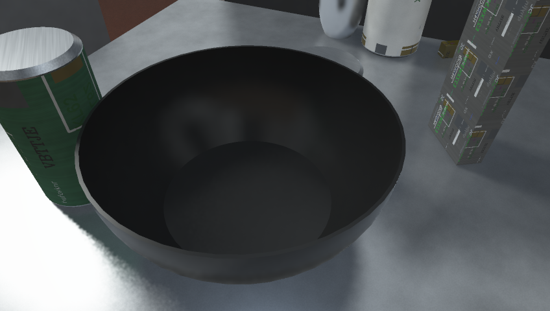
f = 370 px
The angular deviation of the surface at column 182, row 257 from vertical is 2°.
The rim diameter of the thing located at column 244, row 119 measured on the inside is 20.1 centimetres.
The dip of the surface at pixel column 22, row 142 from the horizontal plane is 90°.
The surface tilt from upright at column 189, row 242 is 90°.
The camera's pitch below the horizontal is 43°.
